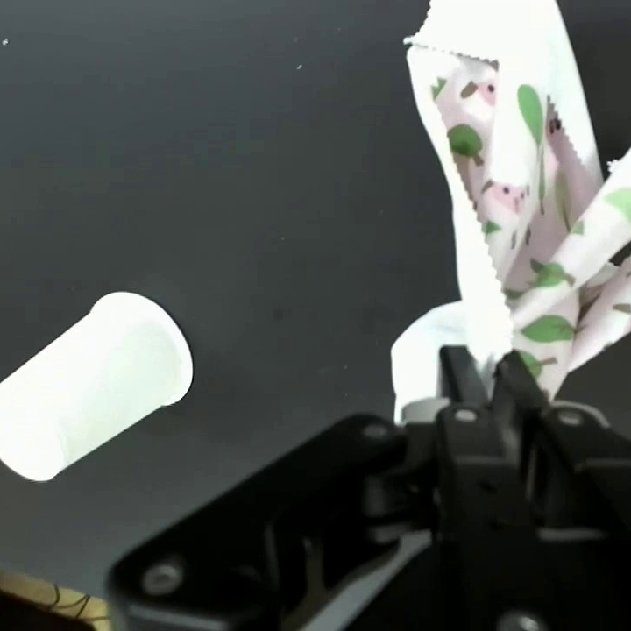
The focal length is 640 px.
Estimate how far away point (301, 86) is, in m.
0.33
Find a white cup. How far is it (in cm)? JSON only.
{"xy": [110, 371], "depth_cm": 40.1}
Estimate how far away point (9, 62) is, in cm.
39.3
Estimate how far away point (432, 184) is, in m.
0.33
